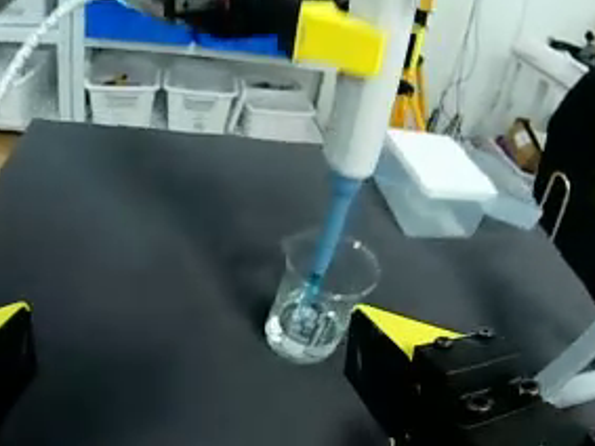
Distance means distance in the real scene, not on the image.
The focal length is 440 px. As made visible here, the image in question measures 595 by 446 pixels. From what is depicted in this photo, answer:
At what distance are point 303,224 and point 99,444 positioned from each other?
0.294 m

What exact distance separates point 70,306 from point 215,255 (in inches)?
5.36

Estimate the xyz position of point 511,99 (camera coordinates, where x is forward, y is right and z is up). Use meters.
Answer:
(2.423, 1.348, 0.674)

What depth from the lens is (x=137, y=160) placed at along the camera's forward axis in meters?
0.477

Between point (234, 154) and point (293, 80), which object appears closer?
point (234, 154)

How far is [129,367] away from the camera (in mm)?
282

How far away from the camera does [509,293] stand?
44.1 cm

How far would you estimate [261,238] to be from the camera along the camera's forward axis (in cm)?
42.5

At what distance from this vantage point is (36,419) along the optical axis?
227 mm

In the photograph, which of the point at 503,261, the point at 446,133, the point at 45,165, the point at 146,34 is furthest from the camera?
the point at 446,133

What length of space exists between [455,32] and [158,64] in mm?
1628

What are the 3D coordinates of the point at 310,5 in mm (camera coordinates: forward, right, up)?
(185, 9, 97)

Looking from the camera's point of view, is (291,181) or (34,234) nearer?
(34,234)

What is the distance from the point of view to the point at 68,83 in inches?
60.73

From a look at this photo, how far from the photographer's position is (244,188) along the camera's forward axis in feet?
1.596

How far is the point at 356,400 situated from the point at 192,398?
11.8 centimetres

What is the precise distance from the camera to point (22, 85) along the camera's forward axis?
58.29 inches
